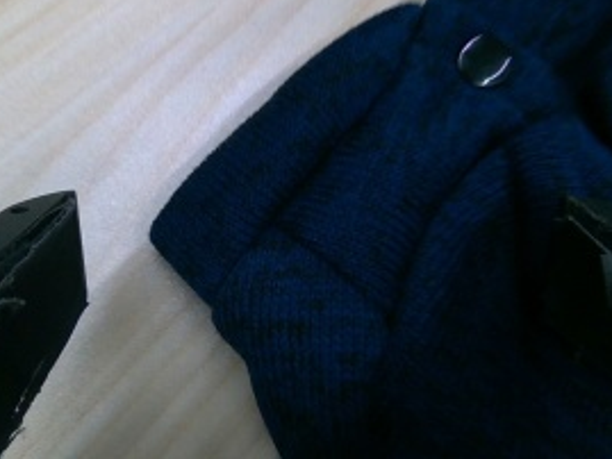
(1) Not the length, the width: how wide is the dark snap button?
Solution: 11 mm.
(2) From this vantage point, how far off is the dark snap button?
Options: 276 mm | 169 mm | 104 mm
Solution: 104 mm
